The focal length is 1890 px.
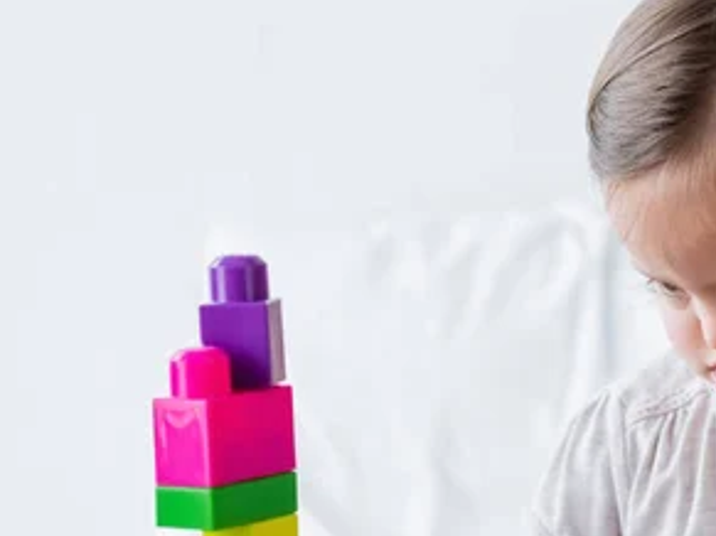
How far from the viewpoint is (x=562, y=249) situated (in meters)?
2.00

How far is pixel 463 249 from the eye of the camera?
2.04m

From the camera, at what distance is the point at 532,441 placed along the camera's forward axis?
74.3 inches

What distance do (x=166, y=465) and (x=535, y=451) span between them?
2.93 ft

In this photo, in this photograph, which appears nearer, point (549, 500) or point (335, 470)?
point (549, 500)

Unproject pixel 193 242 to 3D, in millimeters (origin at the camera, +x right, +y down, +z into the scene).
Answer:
(-203, -32, 2356)

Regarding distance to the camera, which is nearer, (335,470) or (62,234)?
(335,470)

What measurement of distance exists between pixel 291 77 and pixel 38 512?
0.65m

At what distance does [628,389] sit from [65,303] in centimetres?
127

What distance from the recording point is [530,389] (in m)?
1.92

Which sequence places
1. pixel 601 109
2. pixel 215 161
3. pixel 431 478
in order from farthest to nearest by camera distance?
pixel 215 161, pixel 431 478, pixel 601 109

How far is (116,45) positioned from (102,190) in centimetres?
18

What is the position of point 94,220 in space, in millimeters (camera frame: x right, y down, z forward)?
(-327, -59, 2387)

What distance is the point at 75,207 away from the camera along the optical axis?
2.39 metres

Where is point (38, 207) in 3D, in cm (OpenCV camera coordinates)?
(-40, -7, 240)

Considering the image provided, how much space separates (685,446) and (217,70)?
48.6 inches

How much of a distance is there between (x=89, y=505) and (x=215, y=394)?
1.44 meters

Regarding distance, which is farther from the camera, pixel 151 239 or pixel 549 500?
pixel 151 239

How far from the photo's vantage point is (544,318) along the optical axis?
195 cm

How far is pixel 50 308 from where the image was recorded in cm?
241

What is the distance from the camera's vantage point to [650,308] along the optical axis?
190 centimetres

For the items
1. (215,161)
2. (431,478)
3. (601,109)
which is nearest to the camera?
(601,109)

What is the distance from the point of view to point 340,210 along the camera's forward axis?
228cm
